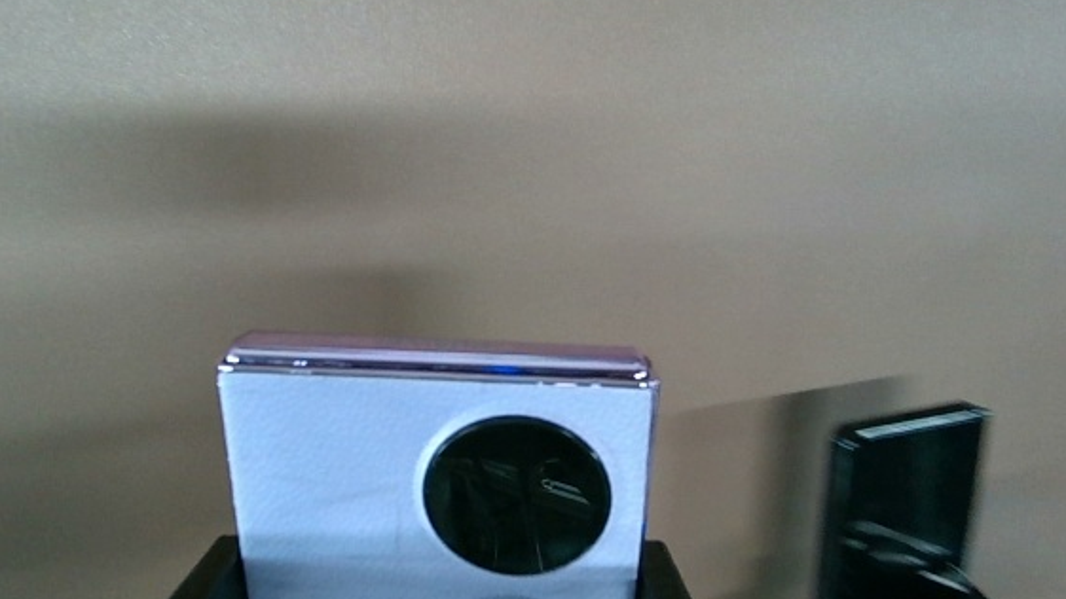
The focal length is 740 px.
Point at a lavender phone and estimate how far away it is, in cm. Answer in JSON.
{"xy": [441, 527], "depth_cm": 12.5}
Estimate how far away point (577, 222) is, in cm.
26.9
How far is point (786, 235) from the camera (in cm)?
30.0
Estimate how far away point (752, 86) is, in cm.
27.6
